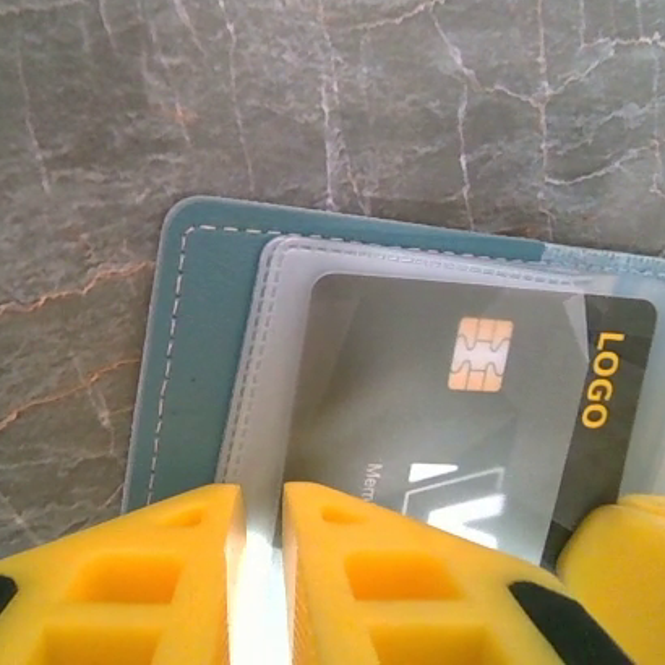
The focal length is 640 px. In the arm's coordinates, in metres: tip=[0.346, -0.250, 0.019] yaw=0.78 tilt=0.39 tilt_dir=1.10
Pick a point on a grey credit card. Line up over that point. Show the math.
Grey credit card: pixel (471, 406)
Where the gripper would land: (259, 513)
Error right in the image ≈ 0.033 m
Error up in the image ≈ 0.014 m
Image right, in the arm's axes = (cos(yaw), sin(yaw)) = (cos(0.78), sin(0.78)) = (0.711, 0.703)
Image up, in the arm's axes = (-sin(yaw), cos(yaw)) = (-0.703, 0.711)
Move = error right × image right + error up × image up = 0.033 × (0.711, 0.703) + 0.014 × (-0.703, 0.711) = (0.014, 0.033) m
New position = tip + move = (0.346, -0.250) + (0.014, 0.033) = (0.360, -0.217) m
Length of the move = √(0.014² + 0.033²) = 0.036 m
Lined up before the move (within 0.02 m)? 0.036 ≥ 0.02, so no
